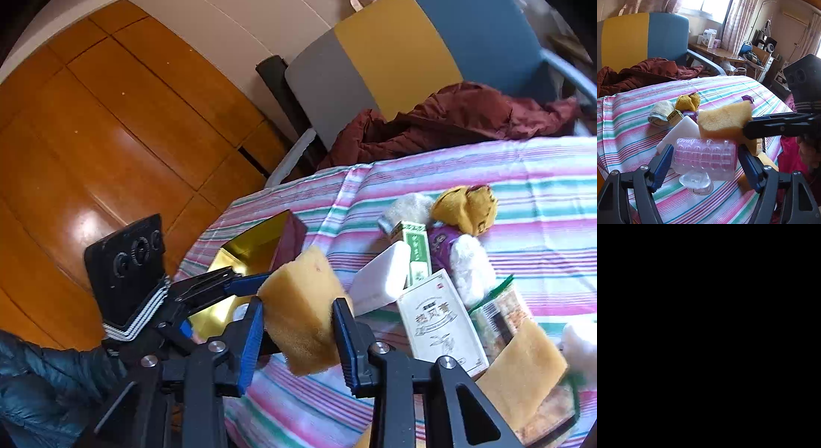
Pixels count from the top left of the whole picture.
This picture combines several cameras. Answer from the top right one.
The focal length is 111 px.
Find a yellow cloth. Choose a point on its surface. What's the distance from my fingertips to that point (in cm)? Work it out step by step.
Where the fingertips would meet: pixel (705, 144), depth ≈ 13.1 cm
Yellow cloth: pixel (688, 101), depth ≈ 29.3 cm
Forward = object depth - fingertip depth = 29.3 - 13.1 = 16.2 cm
Right of the fingertips ≈ -4.6 cm
Down from the fingertips ≈ -7.2 cm
Distance = √(forward² + right² + down²) = √(16.2² + (-4.6)² + (-7.2)²) = 18.3 cm
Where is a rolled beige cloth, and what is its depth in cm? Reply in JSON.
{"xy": [659, 112], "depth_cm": 24.4}
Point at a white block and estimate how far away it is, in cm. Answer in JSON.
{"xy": [681, 132], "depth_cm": 20.6}
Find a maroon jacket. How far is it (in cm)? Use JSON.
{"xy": [639, 74], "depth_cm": 40.1}
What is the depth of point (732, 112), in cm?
12.4
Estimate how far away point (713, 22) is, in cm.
108.6
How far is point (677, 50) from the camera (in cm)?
82.1
